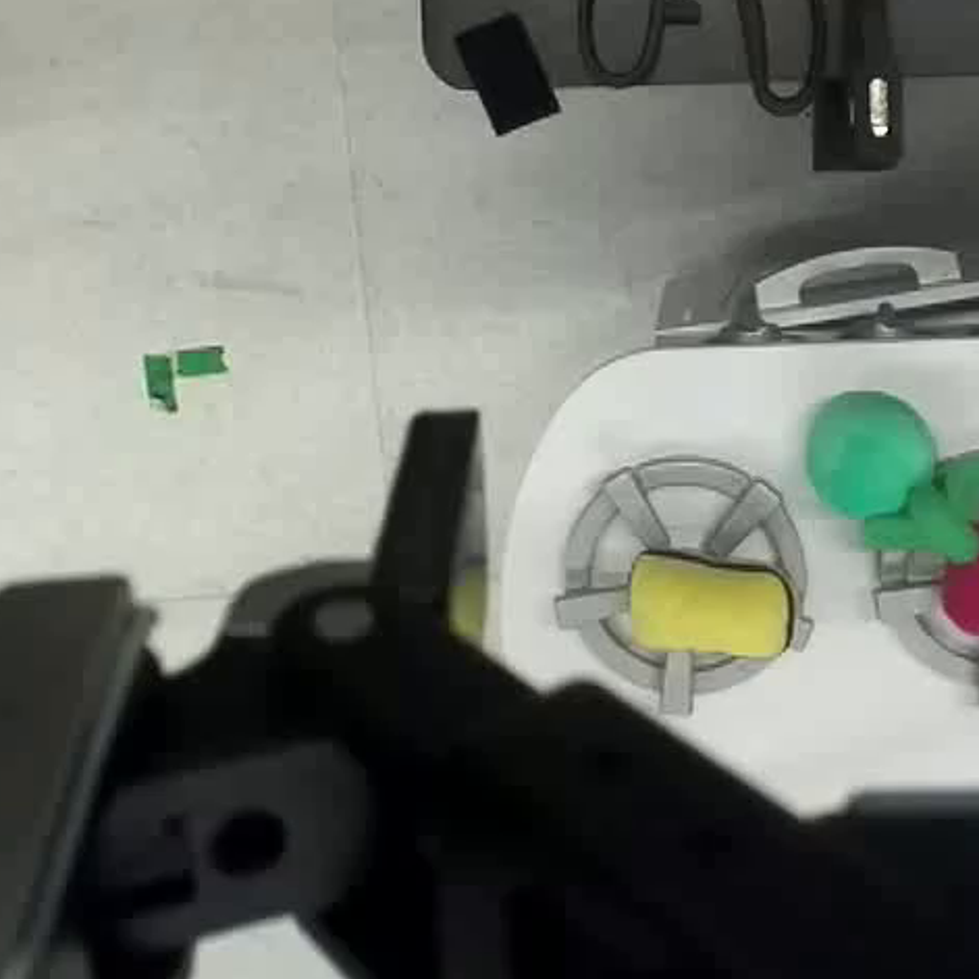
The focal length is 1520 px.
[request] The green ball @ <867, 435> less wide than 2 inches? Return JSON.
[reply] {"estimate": false}
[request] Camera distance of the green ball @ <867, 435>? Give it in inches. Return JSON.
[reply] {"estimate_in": 31.4}
